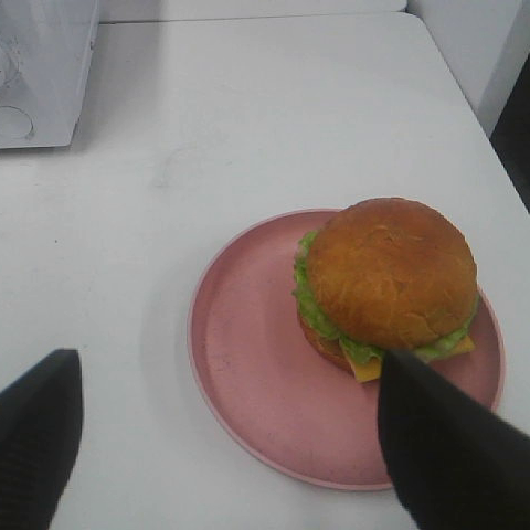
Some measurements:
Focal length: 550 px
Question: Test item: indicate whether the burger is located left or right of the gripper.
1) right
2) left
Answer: 1

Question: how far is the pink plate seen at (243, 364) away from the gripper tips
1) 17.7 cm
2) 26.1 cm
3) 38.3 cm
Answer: 2

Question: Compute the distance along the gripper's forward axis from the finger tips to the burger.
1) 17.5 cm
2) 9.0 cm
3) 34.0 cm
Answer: 1

